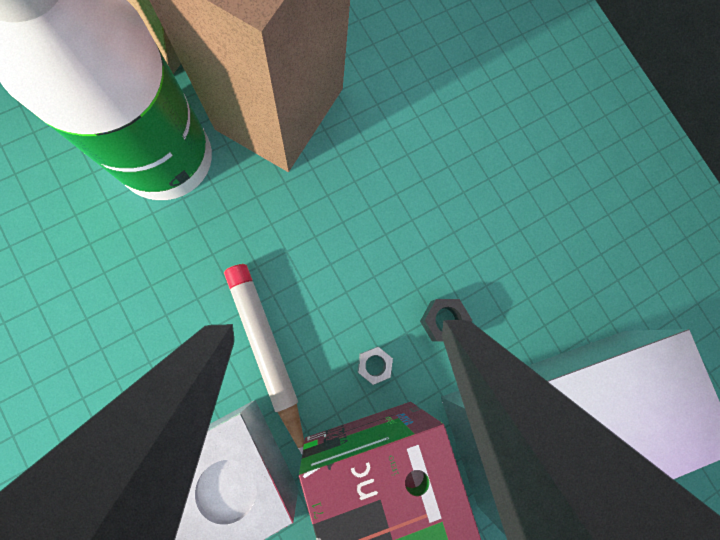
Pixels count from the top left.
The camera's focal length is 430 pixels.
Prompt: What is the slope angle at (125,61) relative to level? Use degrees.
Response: 60

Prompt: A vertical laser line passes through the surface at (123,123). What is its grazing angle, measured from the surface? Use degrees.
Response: 1

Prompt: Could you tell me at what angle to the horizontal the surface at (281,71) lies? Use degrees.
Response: 90

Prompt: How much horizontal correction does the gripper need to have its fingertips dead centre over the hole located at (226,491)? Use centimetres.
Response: 8.8

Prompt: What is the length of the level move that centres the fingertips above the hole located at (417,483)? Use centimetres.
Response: 7.4

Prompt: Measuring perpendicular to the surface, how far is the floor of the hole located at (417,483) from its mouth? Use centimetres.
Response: 1.1

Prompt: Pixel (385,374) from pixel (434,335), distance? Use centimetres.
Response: 3.8

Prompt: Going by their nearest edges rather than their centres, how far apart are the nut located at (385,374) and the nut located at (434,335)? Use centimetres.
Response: 2.8

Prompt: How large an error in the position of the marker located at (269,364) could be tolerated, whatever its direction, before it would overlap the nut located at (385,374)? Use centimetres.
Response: 3.9

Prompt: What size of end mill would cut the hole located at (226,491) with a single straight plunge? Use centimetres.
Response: 2.9

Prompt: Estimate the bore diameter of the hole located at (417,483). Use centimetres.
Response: 1.1

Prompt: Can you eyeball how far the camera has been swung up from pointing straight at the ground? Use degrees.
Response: 11

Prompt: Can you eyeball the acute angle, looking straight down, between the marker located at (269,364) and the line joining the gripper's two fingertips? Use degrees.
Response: 69

